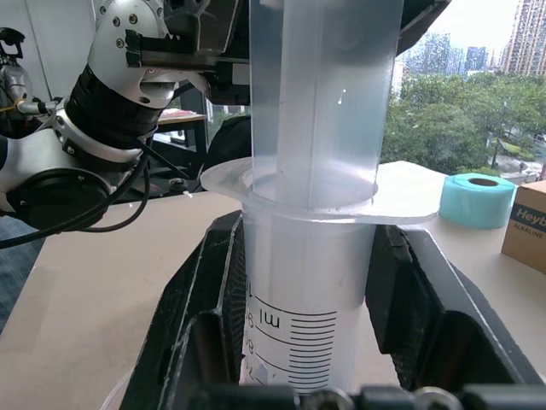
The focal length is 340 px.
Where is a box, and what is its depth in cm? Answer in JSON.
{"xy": [524, 245], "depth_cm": 37.9}
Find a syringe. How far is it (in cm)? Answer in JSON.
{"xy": [304, 215], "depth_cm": 7.1}
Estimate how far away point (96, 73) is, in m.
0.21
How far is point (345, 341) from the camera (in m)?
0.09
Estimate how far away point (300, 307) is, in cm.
8.0
